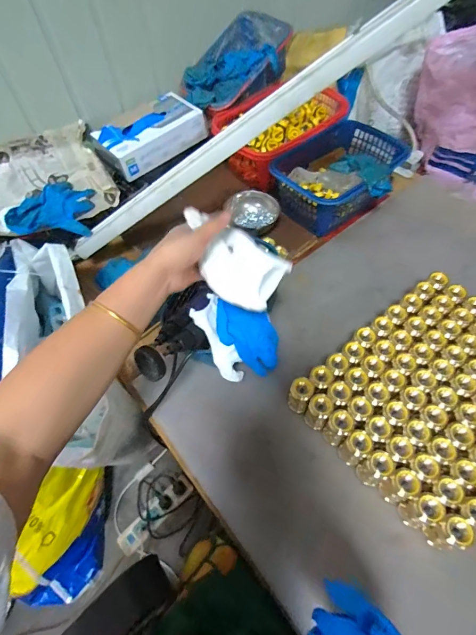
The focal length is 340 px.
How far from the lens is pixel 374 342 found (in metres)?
0.50

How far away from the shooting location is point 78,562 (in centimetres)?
86.3

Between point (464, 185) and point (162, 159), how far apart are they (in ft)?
2.15

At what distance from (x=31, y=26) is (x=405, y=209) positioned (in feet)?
2.57

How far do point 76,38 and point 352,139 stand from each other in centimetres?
57.4

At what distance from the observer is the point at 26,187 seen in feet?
2.35

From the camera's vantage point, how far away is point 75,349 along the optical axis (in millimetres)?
305

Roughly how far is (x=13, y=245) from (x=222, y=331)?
1.519ft

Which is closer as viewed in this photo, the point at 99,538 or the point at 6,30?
the point at 6,30

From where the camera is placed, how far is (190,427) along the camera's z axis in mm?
528

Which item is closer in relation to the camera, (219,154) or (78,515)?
(219,154)

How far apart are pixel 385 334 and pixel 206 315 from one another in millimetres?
269

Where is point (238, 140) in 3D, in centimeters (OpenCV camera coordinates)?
(0.0, -27.7, 53.0)

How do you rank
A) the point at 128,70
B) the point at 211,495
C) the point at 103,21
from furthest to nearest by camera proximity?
the point at 128,70
the point at 103,21
the point at 211,495

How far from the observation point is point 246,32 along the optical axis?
2.630 ft

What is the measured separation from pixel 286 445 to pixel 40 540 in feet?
2.13

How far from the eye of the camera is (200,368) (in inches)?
21.93

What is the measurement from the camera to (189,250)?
38.6 cm

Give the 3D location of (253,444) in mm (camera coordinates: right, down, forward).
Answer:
(24, 191, 511)

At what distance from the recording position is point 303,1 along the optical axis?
1.02 meters

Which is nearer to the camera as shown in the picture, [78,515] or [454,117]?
[454,117]

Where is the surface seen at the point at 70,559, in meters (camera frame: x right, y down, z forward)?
(-0.419, 0.602, 0.845)

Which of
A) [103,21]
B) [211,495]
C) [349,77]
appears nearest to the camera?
[211,495]
